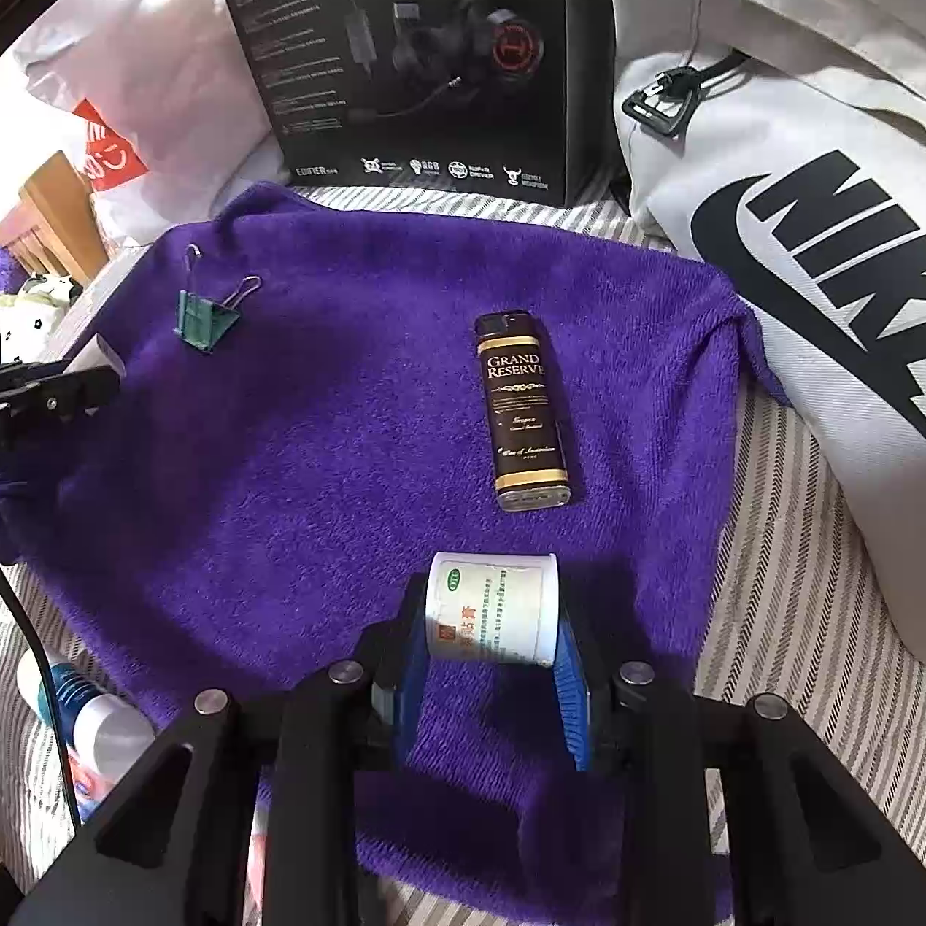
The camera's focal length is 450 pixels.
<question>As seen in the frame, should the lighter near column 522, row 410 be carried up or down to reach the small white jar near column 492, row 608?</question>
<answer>down</answer>
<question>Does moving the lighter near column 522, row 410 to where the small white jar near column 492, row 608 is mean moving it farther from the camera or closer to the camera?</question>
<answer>closer</answer>
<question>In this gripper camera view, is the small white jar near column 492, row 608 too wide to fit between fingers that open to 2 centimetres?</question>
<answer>yes</answer>
